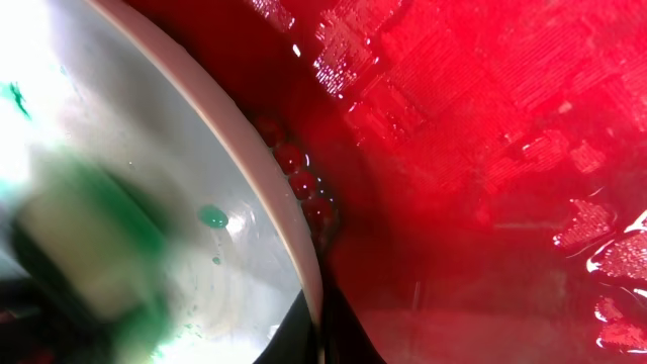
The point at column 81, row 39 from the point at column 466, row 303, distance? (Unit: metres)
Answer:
0.125 m.
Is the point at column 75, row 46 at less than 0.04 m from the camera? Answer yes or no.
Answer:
No.
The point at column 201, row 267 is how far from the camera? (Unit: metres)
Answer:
0.114 m.
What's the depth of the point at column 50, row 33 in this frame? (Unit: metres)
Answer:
0.092 m.
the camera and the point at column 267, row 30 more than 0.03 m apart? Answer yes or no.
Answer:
Yes.
